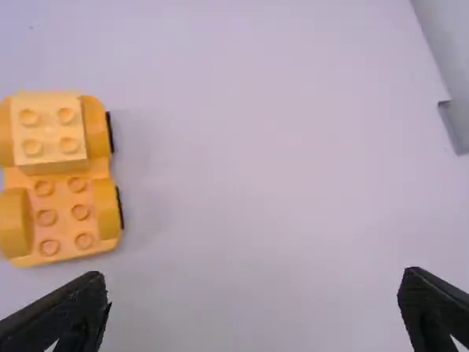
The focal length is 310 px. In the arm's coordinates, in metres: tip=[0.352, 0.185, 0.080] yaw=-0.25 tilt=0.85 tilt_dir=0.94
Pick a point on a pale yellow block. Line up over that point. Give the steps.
Pale yellow block: pixel (48, 120)
Spot straight below the gripper: (185, 281)
Offset right in the image ≈ -0.082 m
Offset up in the image ≈ 0.079 m
Image right, in the arm's axes = (cos(yaw), sin(yaw)) = (cos(-0.25), sin(-0.25)) = (0.969, -0.247)
Image up, in the arm's axes = (-sin(yaw), cos(yaw)) = (0.247, 0.969)
Move = offset right * image right + offset up * image up = -0.082 * (0.969, -0.247) + 0.079 * (0.247, 0.969) = (-0.060, 0.097) m
Goal = tip + move = (0.352, 0.185) + (-0.060, 0.097) = (0.292, 0.282) m
Distance to move = sqrt((-0.060)^2 + 0.097^2) = 0.114 m
Lined up before the move (within 0.02 m)? 0.114 >= 0.02, so no
